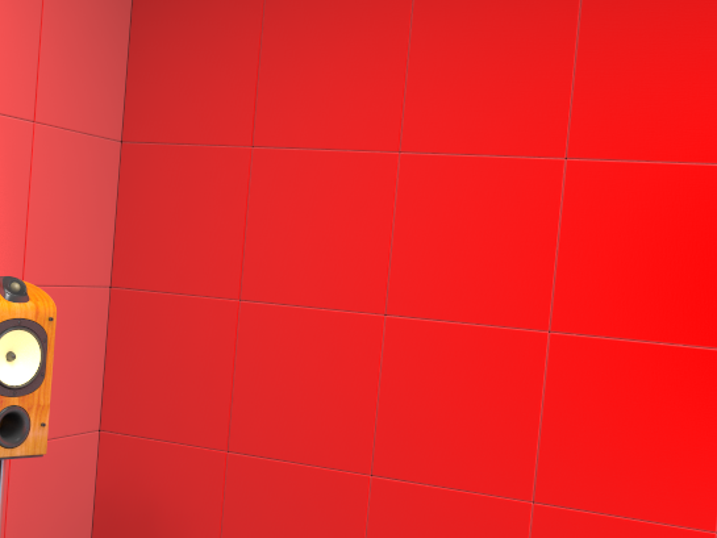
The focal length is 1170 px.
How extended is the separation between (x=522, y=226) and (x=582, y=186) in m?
0.20

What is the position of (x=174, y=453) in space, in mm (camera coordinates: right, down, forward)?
(-616, 618, 3857)

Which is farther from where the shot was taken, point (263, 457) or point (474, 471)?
point (263, 457)

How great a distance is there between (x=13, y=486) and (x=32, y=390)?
1.01m

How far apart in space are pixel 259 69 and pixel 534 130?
36.1 inches

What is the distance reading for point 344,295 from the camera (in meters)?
3.66

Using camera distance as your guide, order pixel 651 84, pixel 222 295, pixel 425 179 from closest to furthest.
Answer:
pixel 651 84, pixel 425 179, pixel 222 295

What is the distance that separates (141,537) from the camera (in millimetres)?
3893

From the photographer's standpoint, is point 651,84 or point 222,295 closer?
point 651,84

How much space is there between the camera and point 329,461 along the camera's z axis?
12.0 ft

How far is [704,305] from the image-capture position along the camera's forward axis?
10.8 ft

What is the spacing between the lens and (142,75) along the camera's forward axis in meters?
3.93

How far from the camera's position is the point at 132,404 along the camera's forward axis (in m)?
3.92

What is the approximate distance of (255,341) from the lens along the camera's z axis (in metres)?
3.76

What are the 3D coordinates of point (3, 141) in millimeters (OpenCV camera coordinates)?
(-1040, -376, 3355)

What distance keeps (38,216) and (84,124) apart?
38 centimetres

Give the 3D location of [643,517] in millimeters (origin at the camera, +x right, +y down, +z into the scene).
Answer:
(793, 696, 3333)

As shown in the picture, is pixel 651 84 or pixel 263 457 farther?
pixel 263 457

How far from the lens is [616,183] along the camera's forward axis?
339 cm

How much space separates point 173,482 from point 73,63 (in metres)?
1.41

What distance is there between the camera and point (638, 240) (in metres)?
3.36

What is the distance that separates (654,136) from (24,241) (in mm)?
1858

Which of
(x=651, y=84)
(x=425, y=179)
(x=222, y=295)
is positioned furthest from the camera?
(x=222, y=295)
